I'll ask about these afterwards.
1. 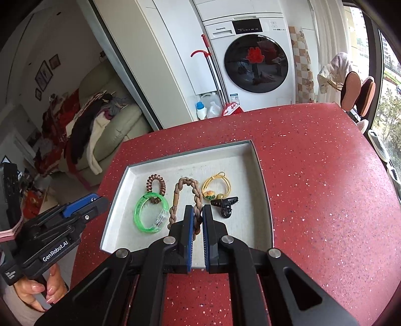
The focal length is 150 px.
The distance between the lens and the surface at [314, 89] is 87.8 centimeters.
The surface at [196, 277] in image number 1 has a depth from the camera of 18.6 centimeters.
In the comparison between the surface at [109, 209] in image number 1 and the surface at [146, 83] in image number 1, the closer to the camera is the surface at [109, 209] in image number 1.
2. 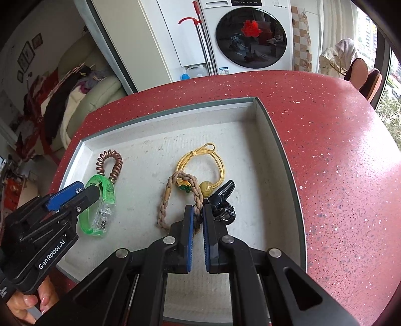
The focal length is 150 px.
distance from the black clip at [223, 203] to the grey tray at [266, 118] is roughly 9.6 centimeters
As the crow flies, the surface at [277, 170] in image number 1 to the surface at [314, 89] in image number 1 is 125.6 centimeters.
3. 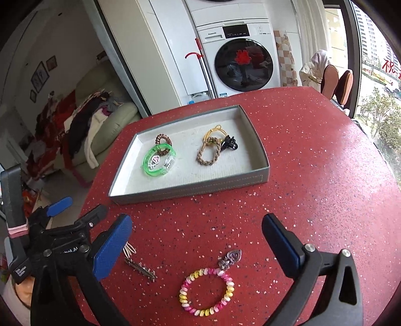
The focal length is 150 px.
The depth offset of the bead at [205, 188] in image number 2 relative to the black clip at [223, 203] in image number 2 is 2.0 centimeters.
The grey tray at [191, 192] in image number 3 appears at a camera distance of 24.3 centimeters.
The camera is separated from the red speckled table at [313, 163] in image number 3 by 21.5 centimeters.
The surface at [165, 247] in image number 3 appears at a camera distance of 20.6 centimeters.
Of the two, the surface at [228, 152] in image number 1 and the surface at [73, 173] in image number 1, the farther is the surface at [73, 173] in image number 1.
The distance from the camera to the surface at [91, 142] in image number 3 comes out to 91.6 centimeters.
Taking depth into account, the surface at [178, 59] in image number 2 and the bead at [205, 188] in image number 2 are 119.1 centimeters apart.
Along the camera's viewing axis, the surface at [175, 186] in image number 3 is 22.9 centimeters out.
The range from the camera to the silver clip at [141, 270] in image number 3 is 18.2 centimeters.
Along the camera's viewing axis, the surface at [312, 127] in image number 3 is 26.8 centimeters out.
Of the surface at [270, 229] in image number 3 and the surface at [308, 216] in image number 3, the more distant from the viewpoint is the surface at [308, 216] in image number 3.
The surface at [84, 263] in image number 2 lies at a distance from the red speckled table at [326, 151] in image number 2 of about 33.3 centimeters.
